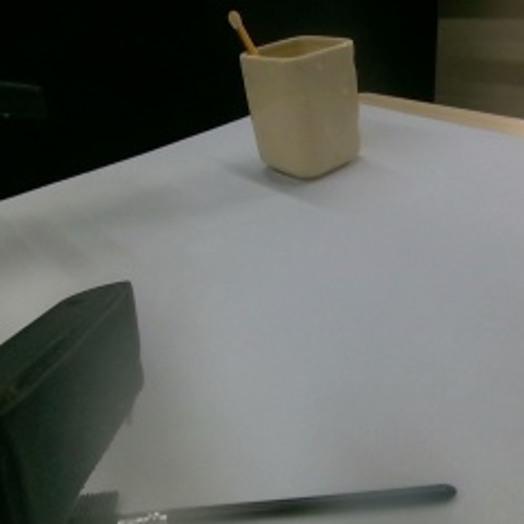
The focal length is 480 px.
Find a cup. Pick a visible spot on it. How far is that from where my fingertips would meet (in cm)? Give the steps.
Where the fingertips would meet: at (366, 293), depth: about 11.2 cm
Cup: at (300, 76), depth: about 39.5 cm
Ahead = object depth - fingertip depth = 39.5 - 11.2 = 28.3 cm
Right of the fingertips: about -3.1 cm
Down from the fingertips: about -16.1 cm
Total distance = sqrt(ahead^2 + right^2 + down^2) = sqrt(28.3^2 + (-3.1)^2 + (-16.1)^2) = 32.7 cm
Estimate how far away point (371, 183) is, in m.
0.430
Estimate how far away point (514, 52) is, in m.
1.461
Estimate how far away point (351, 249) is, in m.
0.345
